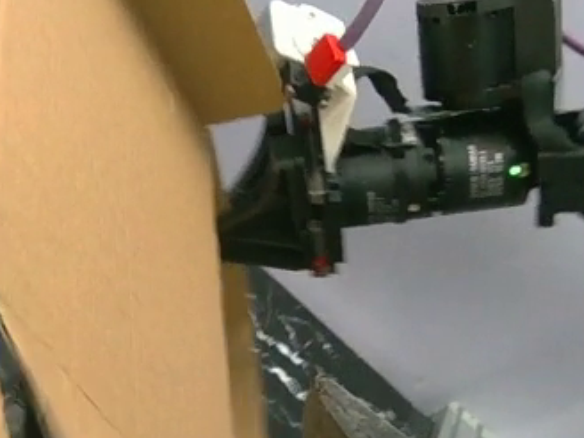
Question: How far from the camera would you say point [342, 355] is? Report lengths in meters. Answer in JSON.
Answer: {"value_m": 0.801}

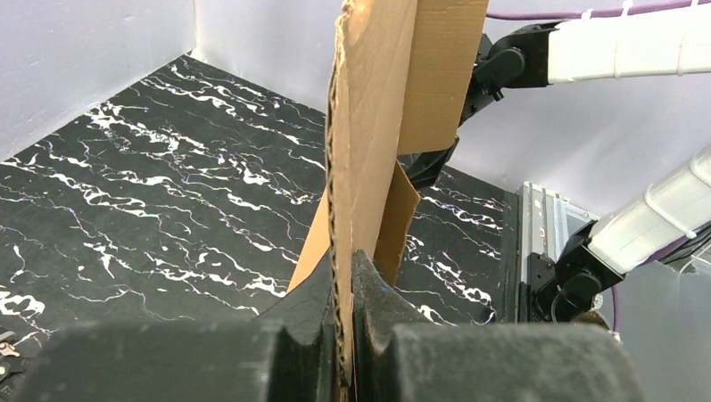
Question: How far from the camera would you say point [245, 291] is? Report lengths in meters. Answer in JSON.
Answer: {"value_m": 0.474}

